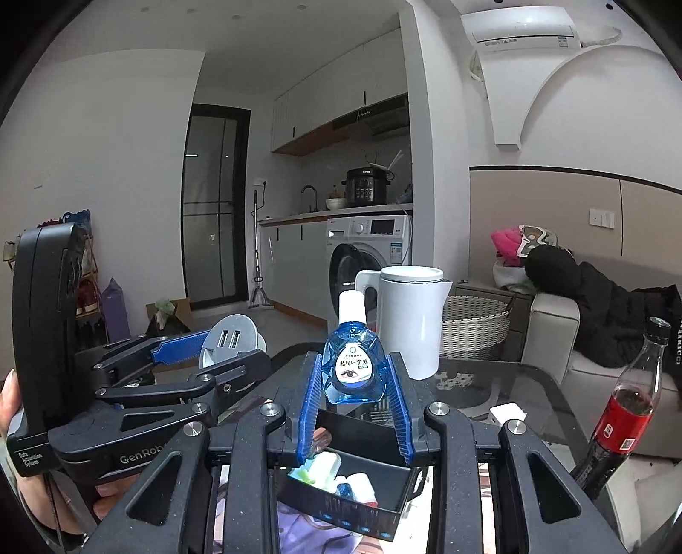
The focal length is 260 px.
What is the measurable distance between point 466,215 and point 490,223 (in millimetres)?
171

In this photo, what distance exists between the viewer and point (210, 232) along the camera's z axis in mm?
2240

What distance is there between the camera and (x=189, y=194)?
2009mm

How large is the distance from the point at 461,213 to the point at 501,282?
0.512m

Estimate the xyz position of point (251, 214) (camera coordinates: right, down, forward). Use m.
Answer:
(-1.050, -0.833, 2.464)

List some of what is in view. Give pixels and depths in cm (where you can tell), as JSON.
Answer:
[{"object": "cola bottle", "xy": [625, 401]}, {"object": "small blue eye-drop bottle", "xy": [353, 367], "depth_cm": 11.2}, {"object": "USB charger puck", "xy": [232, 339], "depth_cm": 17.0}]

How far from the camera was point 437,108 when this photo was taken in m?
1.106

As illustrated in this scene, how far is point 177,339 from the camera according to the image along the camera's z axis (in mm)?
161

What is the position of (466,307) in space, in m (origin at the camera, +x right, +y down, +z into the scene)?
(0.573, 0.063, 1.236)

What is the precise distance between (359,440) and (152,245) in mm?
1806

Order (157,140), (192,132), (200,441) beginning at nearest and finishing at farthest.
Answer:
(200,441) < (157,140) < (192,132)

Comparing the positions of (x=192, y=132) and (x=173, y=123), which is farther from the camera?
(x=192, y=132)

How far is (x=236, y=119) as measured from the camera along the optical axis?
2.114m

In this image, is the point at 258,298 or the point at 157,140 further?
the point at 258,298

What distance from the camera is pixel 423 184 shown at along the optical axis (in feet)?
3.896

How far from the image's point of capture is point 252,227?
2504 millimetres

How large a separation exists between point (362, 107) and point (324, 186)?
3.428 feet

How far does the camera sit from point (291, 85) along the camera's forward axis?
204.6cm
